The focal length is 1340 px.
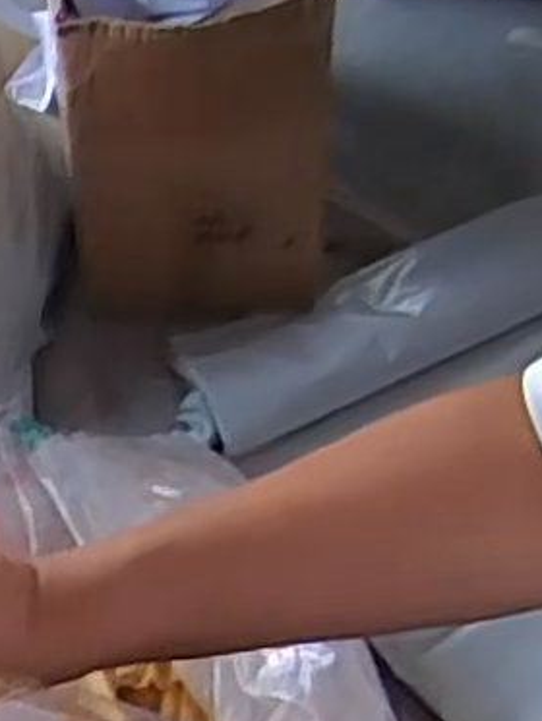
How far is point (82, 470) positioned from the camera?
929 millimetres

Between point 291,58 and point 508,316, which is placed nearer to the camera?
point 291,58

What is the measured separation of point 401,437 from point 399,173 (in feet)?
2.977

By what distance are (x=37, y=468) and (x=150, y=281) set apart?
0.184 metres

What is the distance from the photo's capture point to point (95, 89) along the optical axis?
34.62 inches

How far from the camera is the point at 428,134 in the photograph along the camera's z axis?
1.352 m

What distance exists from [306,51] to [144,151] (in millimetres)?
133

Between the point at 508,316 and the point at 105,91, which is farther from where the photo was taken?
the point at 508,316

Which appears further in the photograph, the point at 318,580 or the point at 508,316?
the point at 508,316

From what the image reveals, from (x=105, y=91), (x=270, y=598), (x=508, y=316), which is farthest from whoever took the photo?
(x=508, y=316)

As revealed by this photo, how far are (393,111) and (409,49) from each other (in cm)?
7.2

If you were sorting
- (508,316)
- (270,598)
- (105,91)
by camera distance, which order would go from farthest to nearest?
1. (508,316)
2. (105,91)
3. (270,598)

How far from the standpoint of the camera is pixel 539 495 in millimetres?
463

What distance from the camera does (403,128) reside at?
1.356m

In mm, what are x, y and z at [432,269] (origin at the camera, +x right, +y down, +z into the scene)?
(133, -77, 1135)

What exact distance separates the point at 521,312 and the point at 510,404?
674mm

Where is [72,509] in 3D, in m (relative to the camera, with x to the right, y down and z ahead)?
(-0.133, 0.099, 0.908)

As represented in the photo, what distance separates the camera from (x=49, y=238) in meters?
1.080

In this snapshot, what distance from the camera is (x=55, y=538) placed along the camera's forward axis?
93.4 cm

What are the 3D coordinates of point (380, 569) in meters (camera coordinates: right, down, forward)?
(0.034, 0.066, 0.450)

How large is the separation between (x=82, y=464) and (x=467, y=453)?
20.16 inches

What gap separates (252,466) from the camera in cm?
102.1

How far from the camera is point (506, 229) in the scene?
1169 millimetres
